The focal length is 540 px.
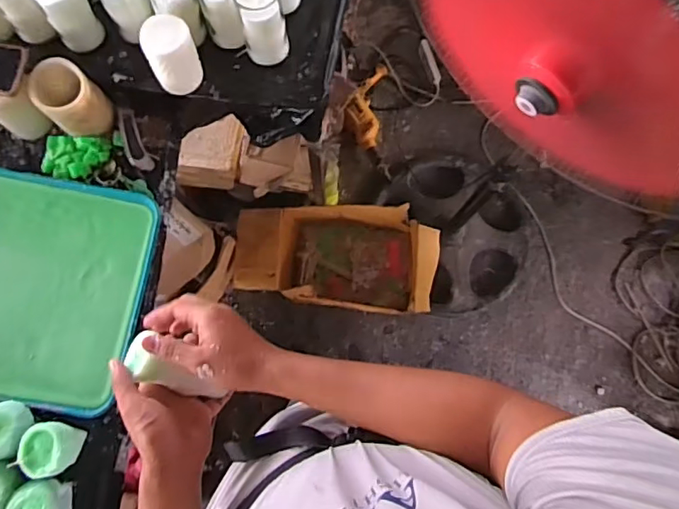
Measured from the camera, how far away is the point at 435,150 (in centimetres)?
159.2

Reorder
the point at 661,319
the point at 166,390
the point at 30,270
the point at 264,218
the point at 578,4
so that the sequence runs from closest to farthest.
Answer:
the point at 578,4 < the point at 166,390 < the point at 30,270 < the point at 264,218 < the point at 661,319

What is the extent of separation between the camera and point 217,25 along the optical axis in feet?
2.662

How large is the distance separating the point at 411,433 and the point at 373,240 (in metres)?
1.019

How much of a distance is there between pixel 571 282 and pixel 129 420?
131.6 centimetres

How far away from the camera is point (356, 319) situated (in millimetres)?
1499

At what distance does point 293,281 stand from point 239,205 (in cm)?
25.3

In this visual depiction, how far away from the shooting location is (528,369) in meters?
1.484

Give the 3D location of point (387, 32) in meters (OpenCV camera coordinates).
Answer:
(0.141, -0.655, 1.602)

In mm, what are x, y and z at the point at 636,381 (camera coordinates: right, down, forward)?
(815, 348, 1486)

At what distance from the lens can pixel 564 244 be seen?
1.537m

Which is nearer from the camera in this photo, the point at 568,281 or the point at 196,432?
the point at 196,432

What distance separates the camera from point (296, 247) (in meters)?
1.471

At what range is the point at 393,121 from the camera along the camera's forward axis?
5.270 ft

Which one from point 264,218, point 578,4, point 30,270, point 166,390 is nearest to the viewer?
point 578,4

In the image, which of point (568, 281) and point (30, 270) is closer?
point (30, 270)

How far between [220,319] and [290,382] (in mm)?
96

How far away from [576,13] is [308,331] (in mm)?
1115

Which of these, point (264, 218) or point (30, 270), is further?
point (264, 218)

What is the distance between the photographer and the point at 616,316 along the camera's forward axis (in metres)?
1.501

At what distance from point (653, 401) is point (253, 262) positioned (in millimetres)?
1147

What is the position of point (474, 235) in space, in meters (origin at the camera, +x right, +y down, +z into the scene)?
(0.365, -0.053, 1.469)

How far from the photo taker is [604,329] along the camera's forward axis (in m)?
1.499
